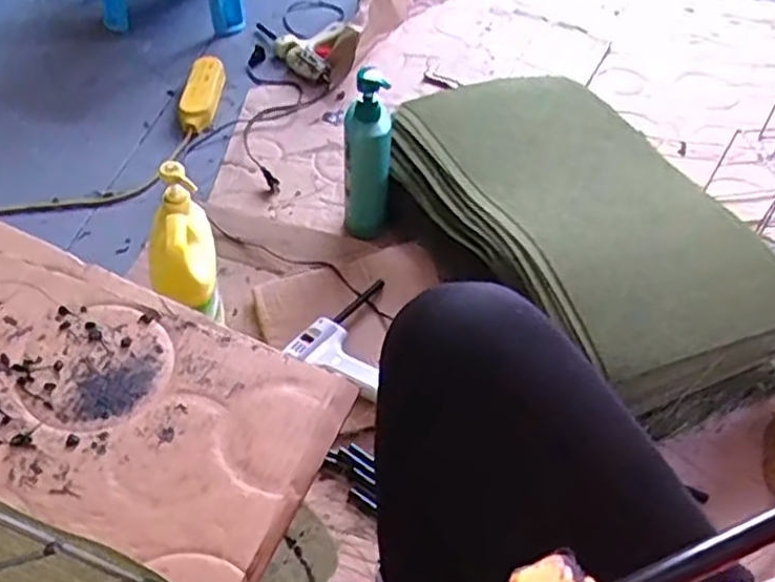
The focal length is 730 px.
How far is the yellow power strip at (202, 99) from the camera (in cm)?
133.6
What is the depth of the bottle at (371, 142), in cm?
106.3
